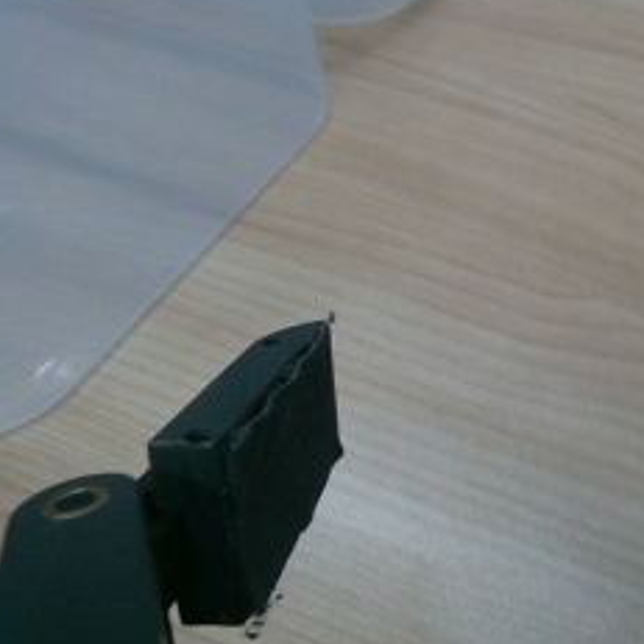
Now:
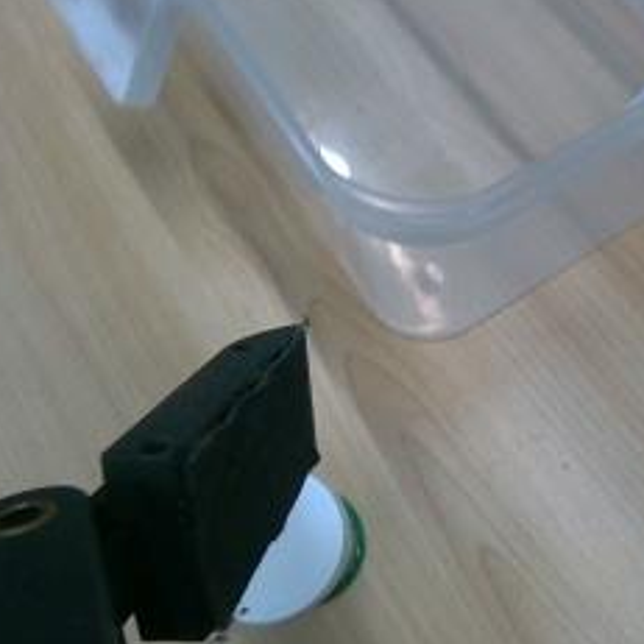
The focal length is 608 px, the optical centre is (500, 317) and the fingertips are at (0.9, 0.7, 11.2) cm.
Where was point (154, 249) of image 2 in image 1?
out of view
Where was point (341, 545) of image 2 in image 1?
out of view
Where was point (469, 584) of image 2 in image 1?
out of view
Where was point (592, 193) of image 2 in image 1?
[200, 169]
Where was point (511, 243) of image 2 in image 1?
[103, 260]
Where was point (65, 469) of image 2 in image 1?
out of view
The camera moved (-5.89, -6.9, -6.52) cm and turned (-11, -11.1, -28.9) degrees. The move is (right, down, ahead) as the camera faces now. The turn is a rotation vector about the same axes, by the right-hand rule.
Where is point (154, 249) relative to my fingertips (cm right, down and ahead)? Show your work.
Same point in image 1: out of view, so can't triangulate
Depth ~ 24.9 cm
Right of the camera = (x - centre x) * depth / focal length = (154 - 500) * 24.9 / 608 = -14.2 cm
Down from the camera = (y - centre y) * depth / focal length = (249 - 317) * 24.9 / 608 = -2.8 cm
Offset = (right, down, depth) - fingertips = (-14.2, -2.8, 24.9) - (0.9, 0.7, 11.2) = (-15.1, -3.5, 13.7) cm
If I closed now, would that point be between the fingertips? no
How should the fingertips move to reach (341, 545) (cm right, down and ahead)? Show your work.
Same point in image 1: out of view, so can't triangulate
Depth ~ 16.4 cm
Right of the camera = (x - centre x) * depth / focal length = (341 - 500) * 16.4 / 608 = -4.3 cm
Down from the camera = (y - centre y) * depth / focal length = (545 - 317) * 16.4 / 608 = 6.1 cm
Offset = (right, down, depth) - fingertips = (-4.3, 6.1, 16.4) - (0.9, 0.7, 11.2) = (-5.2, 5.4, 5.2) cm
If I closed now, would that point be between the fingertips? no
